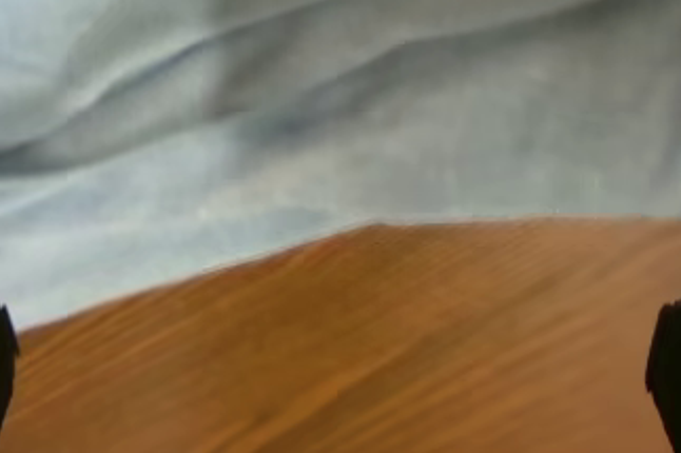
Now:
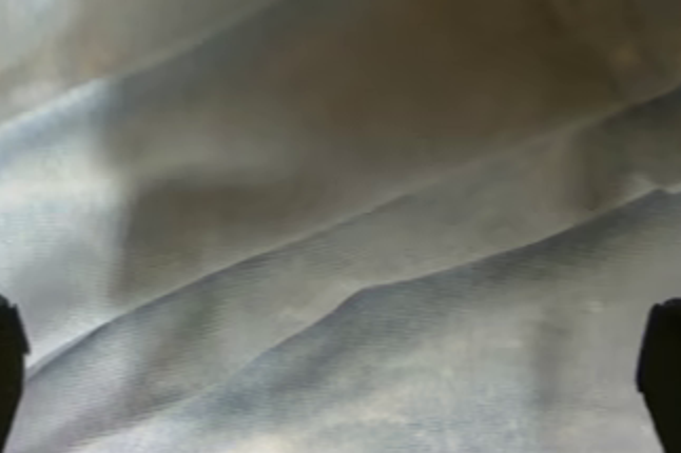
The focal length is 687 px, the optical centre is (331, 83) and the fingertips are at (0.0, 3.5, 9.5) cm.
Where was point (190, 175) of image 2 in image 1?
out of view
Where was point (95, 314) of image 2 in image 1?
[192, 33]
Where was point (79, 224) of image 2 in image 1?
out of view
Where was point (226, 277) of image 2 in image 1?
[307, 12]
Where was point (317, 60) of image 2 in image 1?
out of view
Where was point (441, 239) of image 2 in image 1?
out of view
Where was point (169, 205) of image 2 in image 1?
out of view
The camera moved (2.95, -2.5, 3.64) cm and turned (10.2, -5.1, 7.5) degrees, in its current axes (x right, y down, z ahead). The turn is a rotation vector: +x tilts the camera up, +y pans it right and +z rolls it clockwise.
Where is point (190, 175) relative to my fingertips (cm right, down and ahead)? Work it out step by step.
Match in image 1: out of view, so can't triangulate
Depth ≈ 13.3 cm
Right of the camera = (x − centre x) × depth / focal length = (190 − 331) × 13.3 / 687 = -2.7 cm
Down from the camera = (y − centre y) × depth / focal length = (175 − 83) × 13.3 / 687 = 1.8 cm
From the fingertips = (right, down, depth) − fingertips = (-2.7, 1.8, 13.3) − (0.0, 3.5, 9.5) = (-2.7, -1.7, 3.8) cm
Between the fingers? no
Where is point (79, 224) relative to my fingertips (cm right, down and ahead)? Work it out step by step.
Match in image 1: out of view, so can't triangulate
Depth ≈ 14.3 cm
Right of the camera = (x − centre x) × depth / focal length = (79 − 331) × 14.3 / 687 = -5.2 cm
Down from the camera = (y − centre y) × depth / focal length = (224 − 83) × 14.3 / 687 = 2.9 cm
From the fingertips = (right, down, depth) − fingertips = (-5.2, 2.9, 14.3) − (0.0, 3.5, 9.5) = (-5.2, -0.6, 4.8) cm
Between the fingers? no
